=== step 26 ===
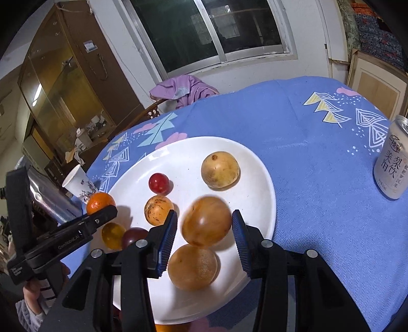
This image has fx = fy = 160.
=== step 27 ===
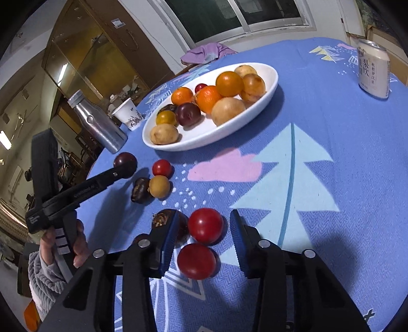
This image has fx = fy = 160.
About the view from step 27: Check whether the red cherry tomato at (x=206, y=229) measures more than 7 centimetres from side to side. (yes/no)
No.
